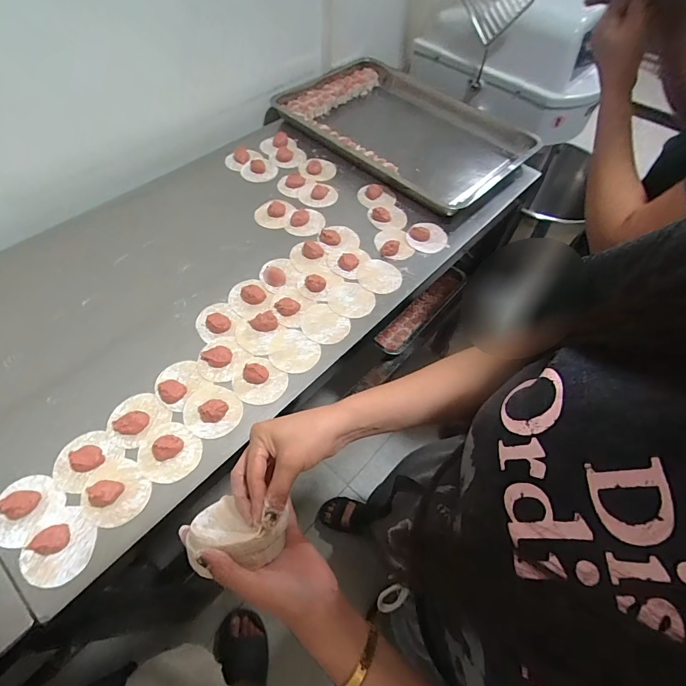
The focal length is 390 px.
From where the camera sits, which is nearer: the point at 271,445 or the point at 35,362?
the point at 271,445

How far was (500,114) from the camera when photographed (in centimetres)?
97.6

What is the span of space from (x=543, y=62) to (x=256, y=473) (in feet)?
3.84

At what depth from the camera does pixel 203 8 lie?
1043mm

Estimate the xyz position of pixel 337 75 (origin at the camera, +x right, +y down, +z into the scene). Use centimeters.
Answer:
(-1.5, -72.8, 105.9)

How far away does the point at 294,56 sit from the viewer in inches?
44.34

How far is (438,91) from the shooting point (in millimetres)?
1079

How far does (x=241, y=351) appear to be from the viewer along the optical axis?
633 millimetres

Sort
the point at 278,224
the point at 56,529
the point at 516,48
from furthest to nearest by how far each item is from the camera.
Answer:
1. the point at 516,48
2. the point at 278,224
3. the point at 56,529

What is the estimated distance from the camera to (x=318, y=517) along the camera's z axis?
1.21 metres

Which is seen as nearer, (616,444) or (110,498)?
(616,444)

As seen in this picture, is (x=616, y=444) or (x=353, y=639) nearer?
(x=616, y=444)

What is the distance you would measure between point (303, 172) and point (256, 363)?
511 millimetres

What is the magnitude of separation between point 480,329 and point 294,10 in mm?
1119

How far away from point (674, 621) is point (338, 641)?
251mm

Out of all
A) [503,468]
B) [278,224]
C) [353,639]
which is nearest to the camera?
[503,468]

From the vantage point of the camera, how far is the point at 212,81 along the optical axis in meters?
1.22

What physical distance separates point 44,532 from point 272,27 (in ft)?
4.07

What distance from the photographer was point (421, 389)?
0.38 m

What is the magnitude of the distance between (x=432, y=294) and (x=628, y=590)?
1018 millimetres

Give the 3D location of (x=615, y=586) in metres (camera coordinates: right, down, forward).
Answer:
(0.112, 0.100, 0.159)

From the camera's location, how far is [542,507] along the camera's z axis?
0.19 metres

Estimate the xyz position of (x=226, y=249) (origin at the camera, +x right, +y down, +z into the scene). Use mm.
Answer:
(-230, -185, 766)
